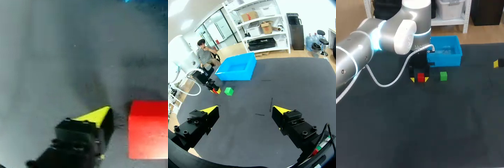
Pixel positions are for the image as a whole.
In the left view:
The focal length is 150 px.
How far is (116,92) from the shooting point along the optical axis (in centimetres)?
10.1

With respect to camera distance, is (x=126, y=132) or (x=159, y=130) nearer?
(x=159, y=130)

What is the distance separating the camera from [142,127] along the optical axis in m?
0.072

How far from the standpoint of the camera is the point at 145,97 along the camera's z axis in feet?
0.311

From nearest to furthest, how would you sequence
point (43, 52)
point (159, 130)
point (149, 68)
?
point (159, 130), point (149, 68), point (43, 52)

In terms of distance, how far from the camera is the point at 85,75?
107mm

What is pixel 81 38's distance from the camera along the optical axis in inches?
4.03

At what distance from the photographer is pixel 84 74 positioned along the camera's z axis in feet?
0.351

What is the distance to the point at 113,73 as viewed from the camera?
3.88 inches

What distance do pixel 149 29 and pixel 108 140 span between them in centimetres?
8.0

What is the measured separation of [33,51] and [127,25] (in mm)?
77

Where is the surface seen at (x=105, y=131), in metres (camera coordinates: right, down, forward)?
(0.012, 0.031, 0.096)

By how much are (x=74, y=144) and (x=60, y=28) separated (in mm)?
78

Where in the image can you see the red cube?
[156,129]

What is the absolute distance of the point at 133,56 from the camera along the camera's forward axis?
91 millimetres

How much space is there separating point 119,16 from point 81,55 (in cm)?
3.7

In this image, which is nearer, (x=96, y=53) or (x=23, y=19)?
(x=96, y=53)

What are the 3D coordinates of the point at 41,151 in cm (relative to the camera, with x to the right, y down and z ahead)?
(-4.9, 6.8, 14.3)
